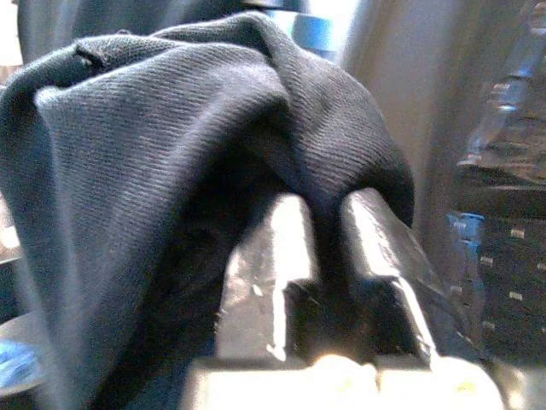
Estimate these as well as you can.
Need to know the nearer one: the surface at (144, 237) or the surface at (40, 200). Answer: Closer: the surface at (144, 237)
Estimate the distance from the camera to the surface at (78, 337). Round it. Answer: Depth: 8 cm.
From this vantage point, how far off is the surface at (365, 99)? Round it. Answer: 9 cm, roughly.
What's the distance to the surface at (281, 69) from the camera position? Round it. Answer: The depth is 8 cm.
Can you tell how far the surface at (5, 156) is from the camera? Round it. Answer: Its depth is about 9 cm.
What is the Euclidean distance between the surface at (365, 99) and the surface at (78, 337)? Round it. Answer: 10 cm or so.
